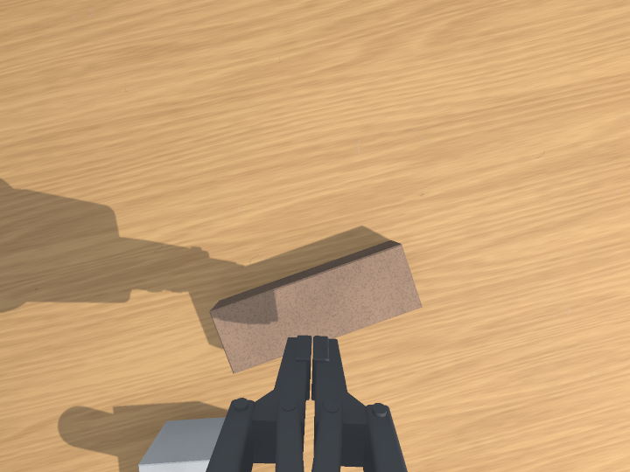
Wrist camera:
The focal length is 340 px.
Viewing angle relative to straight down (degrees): 5 degrees
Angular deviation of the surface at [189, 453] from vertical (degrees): 0 degrees
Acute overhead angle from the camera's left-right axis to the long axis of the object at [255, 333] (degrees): 19 degrees
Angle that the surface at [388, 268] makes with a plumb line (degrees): 90 degrees
